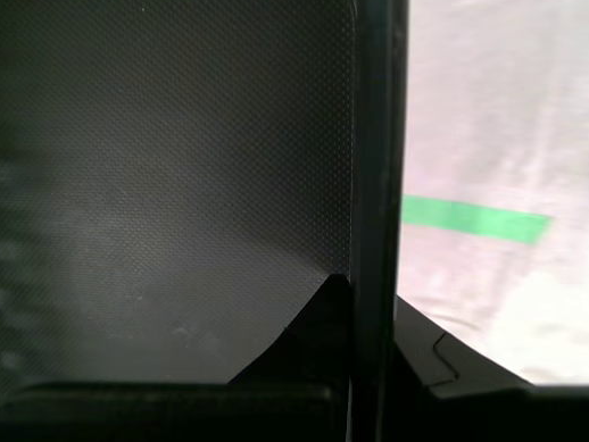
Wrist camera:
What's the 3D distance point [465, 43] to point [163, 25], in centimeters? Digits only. 20.2
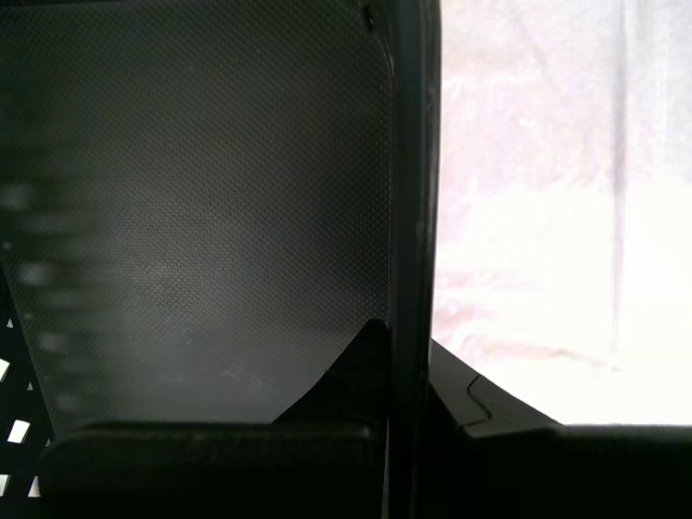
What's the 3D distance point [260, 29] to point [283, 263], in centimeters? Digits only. 7.5
